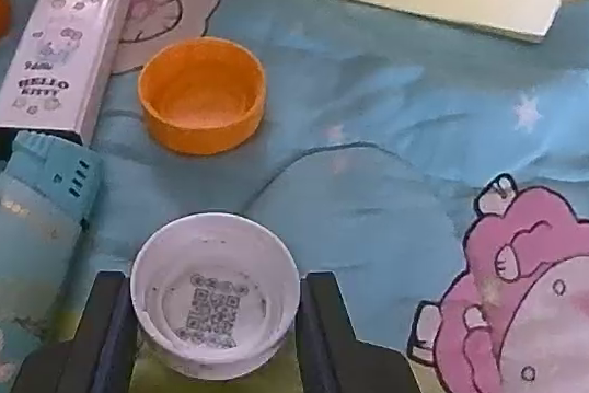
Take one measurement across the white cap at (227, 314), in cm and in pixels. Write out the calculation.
Physical size ≈ 3.1 cm
Edges: (179, 219), (255, 369)
Size in pixels = √((255 − 179)² + (369 − 219)²) = 168 px
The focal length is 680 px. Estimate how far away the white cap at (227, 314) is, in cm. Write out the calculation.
Distance from the camera = focal length × physical size / size in pixels = 680 × 3.1 / 168 = 12.5 cm
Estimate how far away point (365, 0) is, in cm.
19.6
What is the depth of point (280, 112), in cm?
17.0
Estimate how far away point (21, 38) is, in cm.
18.9
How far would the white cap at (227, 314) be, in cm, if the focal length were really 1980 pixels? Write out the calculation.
Distance from the camera = focal length × physical size / size in pixels = 1980 × 3.1 / 168 = 36.5 cm
